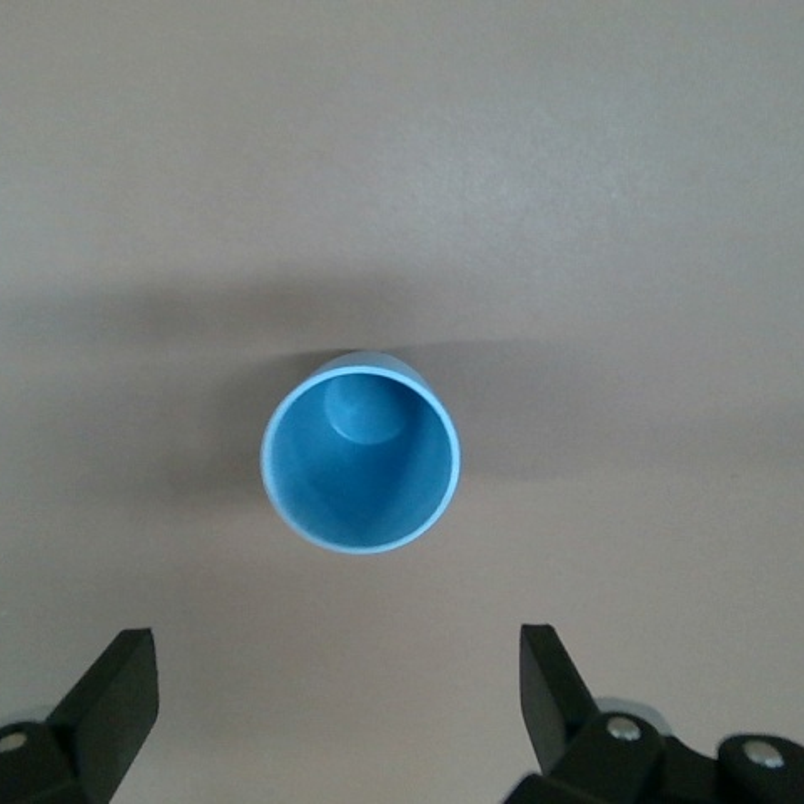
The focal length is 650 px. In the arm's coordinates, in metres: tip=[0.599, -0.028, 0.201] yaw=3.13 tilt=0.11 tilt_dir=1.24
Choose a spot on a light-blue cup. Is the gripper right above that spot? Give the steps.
Light-blue cup: at (360, 448)
Spot straight below the gripper: (370, 433)
Offset right in the picture ~ -0.005 m
Offset up in the picture ~ -0.008 m
Picture right, in the arm's axes = (cos(yaw), sin(yaw)) = (cos(3.13), sin(3.13)) = (-1.000, 0.012)
Picture up, in the arm's axes = (-sin(yaw), cos(yaw)) = (-0.012, -1.000)
Move = offset right * picture right + offset up * picture up = -0.005 * (-1.000, 0.012) + (-0.008) * (-0.012, -1.000) = (0.005, 0.008) m
New position = tip + move = (0.599, -0.028) + (0.005, 0.008) = (0.604, -0.020) m
Length of the move = sqrt(0.005**2 + 0.008**2) = 0.009 m
Lined up (within 0.02 m)? 0.009 < 0.02, so yes
